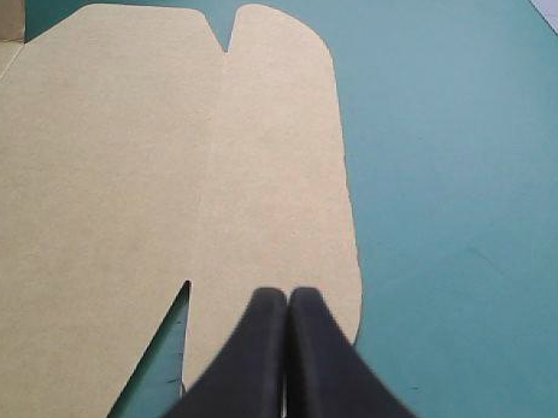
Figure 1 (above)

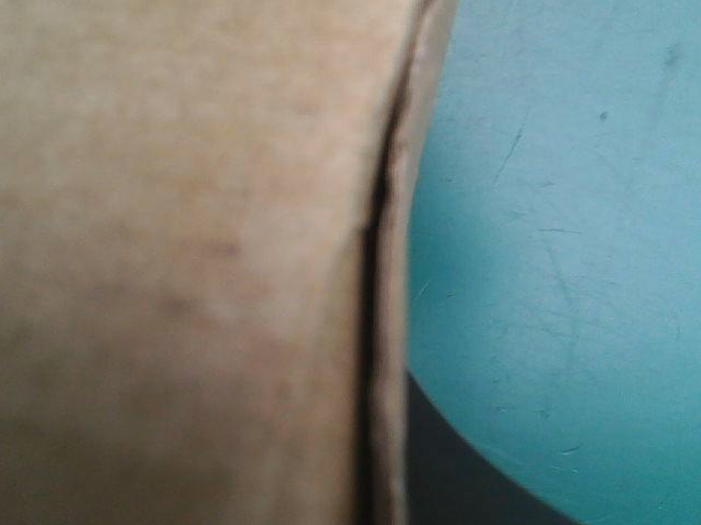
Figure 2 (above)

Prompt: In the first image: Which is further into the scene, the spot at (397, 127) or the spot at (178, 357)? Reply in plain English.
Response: The spot at (397, 127) is farther.

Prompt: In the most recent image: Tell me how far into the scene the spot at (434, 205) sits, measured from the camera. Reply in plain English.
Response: Maybe 0.258 m.

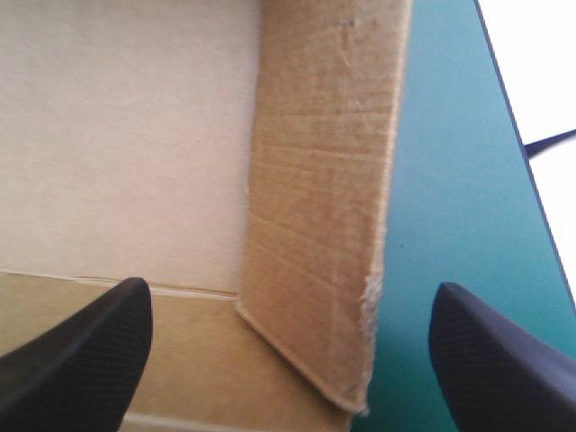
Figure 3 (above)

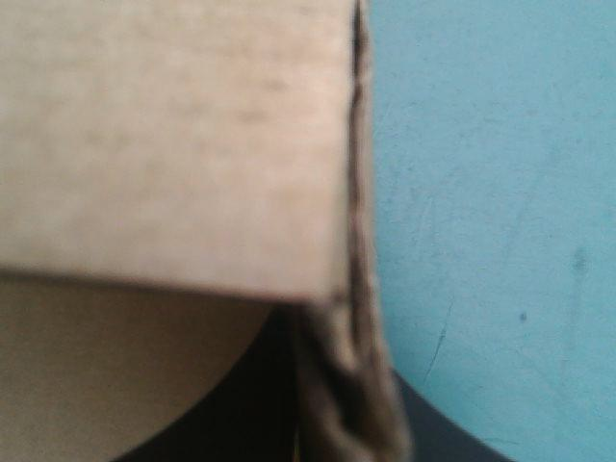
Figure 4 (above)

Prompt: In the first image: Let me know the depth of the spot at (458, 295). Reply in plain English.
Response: It's about 0.355 m away.

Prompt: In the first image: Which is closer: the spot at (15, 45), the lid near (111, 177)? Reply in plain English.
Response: The lid near (111, 177) is closer.

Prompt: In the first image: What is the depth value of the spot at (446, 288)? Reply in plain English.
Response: It's about 0.358 m away.

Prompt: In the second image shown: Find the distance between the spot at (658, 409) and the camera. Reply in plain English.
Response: Roughly 0.257 m.

